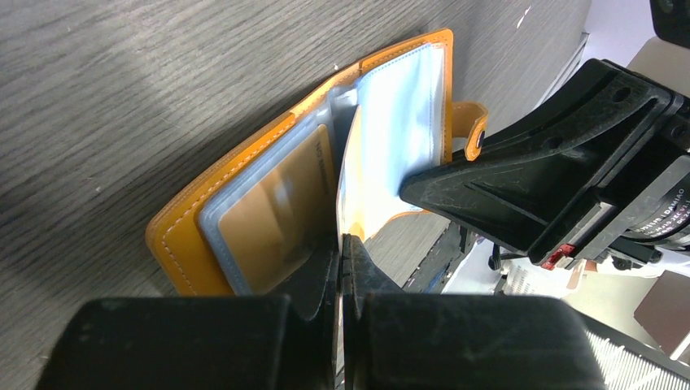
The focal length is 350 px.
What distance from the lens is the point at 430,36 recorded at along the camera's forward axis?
6.07 inches

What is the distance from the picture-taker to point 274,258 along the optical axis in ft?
0.419

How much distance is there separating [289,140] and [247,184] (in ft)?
0.069

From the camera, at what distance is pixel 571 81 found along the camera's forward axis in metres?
0.183

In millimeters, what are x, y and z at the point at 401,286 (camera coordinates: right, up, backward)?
(48, -77, -298)

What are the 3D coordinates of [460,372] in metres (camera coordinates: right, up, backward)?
(0.010, -0.015, -0.029)

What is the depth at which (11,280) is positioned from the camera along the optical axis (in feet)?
0.254

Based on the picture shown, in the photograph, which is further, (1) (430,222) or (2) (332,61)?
(1) (430,222)

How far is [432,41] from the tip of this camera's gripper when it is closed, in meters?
0.097

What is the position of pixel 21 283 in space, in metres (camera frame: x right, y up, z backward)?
(-0.074, -0.020, -0.079)

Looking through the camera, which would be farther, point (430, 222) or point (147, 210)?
point (430, 222)

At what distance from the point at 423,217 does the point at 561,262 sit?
0.103 metres

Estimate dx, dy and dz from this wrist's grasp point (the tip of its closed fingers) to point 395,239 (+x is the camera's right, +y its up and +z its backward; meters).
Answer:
(0.038, -0.012, -0.097)

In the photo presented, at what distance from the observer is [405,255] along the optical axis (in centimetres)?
27.5

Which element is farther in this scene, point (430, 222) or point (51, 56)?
point (430, 222)

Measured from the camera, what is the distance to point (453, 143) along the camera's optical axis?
7.92 inches

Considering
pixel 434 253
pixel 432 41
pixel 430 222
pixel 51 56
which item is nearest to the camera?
pixel 51 56

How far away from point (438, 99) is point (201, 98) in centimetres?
11.7

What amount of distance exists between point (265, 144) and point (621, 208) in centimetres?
16.7

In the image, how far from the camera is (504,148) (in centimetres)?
18.3

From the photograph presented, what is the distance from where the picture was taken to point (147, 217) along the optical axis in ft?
0.318

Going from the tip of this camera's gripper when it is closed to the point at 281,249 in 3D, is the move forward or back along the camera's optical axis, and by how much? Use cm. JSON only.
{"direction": "back", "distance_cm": 2.0}

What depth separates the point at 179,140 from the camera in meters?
0.095

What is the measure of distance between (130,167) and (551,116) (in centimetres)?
19.0

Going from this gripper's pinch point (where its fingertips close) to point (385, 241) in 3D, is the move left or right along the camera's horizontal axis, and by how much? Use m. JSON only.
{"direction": "right", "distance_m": 0.030}

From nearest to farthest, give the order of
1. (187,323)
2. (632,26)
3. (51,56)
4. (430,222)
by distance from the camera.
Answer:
1. (187,323)
2. (51,56)
3. (430,222)
4. (632,26)

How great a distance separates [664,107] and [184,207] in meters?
0.192
